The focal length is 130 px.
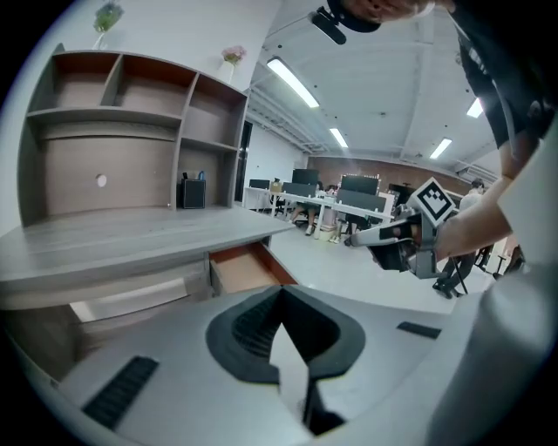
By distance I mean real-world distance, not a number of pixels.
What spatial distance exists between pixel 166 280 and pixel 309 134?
14.452 ft

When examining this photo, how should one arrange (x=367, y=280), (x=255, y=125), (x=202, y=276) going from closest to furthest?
(x=202, y=276)
(x=367, y=280)
(x=255, y=125)

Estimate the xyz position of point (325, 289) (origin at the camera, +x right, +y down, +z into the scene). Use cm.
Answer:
(40.7, 60.6, 110.4)

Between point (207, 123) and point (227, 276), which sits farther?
point (207, 123)

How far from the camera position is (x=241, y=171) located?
330.4cm

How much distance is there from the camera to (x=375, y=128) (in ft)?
7.56

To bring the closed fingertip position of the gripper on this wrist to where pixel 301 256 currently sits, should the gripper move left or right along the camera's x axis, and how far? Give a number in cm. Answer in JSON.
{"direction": "right", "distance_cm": 25.1}

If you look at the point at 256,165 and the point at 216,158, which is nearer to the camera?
the point at 216,158

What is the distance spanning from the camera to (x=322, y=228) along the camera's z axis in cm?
245.1

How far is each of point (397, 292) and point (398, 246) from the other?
4.983 feet

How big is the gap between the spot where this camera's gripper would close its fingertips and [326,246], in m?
2.15

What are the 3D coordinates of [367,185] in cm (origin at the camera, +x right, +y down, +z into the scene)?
(131.8, -59.3, 177.0)

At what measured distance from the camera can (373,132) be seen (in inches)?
98.76

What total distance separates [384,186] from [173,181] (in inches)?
187.81

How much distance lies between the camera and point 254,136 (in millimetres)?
3225

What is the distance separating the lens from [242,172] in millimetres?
3353

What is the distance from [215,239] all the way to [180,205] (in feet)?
1.23

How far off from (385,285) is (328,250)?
0.96 m

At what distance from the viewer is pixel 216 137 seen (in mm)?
517

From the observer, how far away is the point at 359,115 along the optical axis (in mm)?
2067

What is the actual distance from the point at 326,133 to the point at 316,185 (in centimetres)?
225.7

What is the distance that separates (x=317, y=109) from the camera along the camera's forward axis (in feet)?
7.26

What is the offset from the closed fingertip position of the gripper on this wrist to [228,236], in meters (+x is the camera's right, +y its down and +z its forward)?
(-0.123, -0.025, 0.167)

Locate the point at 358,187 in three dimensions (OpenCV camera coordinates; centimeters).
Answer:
(121.9, -56.9, 186.7)

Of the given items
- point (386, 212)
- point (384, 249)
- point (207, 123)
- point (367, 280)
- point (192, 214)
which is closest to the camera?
point (384, 249)

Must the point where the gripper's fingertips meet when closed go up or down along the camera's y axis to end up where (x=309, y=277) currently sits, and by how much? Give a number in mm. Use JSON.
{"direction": "down", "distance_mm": 490}
